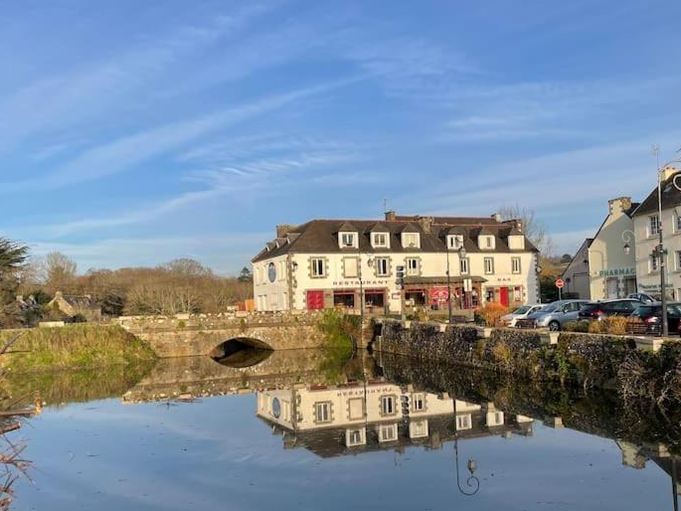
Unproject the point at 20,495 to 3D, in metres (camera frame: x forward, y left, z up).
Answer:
(10.91, 5.06, -3.81)

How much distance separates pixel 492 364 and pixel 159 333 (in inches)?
778

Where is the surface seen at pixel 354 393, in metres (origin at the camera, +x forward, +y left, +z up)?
(21.20, -0.44, -4.35)

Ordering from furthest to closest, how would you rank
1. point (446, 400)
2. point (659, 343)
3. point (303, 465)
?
1. point (446, 400)
2. point (659, 343)
3. point (303, 465)

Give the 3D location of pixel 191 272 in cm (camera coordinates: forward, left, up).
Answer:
(7542, 1629, -196)

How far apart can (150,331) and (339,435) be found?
935 inches

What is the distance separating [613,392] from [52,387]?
20.7m

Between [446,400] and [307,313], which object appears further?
[307,313]

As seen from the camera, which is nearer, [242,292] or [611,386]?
[611,386]

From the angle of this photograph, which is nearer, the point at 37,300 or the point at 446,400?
the point at 446,400

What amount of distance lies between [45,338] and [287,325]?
12.2 meters

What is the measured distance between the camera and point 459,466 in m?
11.0

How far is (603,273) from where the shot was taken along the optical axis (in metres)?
40.3

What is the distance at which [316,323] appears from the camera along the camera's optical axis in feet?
127

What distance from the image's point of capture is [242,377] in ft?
92.6

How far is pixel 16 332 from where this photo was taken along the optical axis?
31064 mm

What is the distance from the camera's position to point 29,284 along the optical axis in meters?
56.2

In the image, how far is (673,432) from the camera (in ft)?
39.3

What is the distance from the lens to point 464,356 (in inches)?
1008

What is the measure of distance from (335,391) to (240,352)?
2074 centimetres

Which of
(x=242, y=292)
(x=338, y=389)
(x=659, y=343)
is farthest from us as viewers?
(x=242, y=292)

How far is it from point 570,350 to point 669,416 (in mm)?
5292

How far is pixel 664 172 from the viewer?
37.2 m
